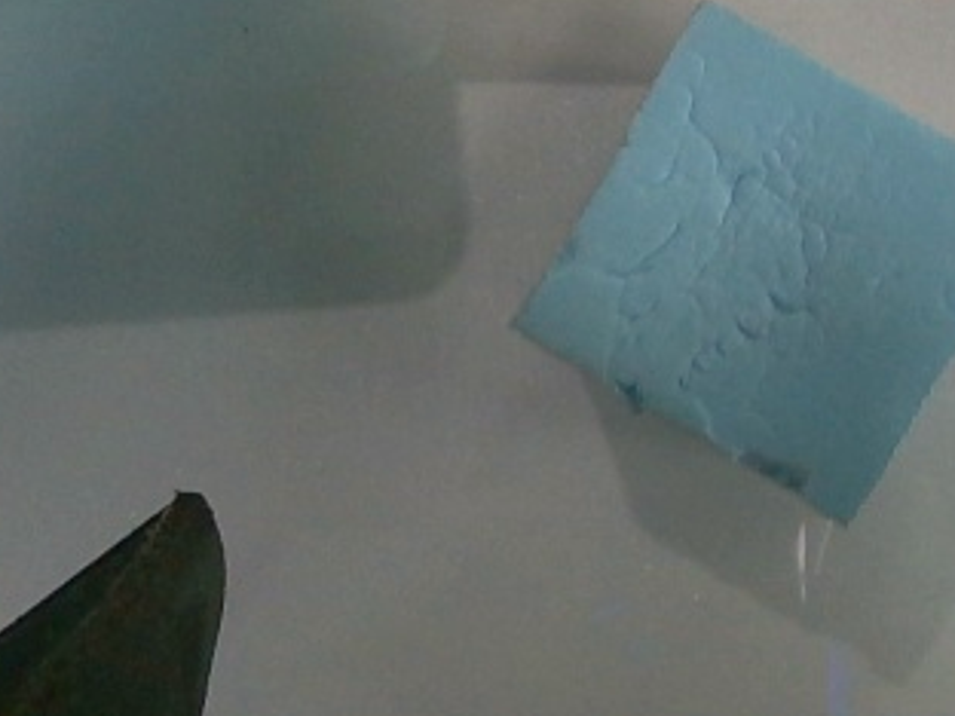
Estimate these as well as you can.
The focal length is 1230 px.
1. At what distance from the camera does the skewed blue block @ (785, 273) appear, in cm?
approx. 18.3 cm
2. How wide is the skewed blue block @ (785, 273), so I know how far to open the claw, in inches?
approx. 2.3 in
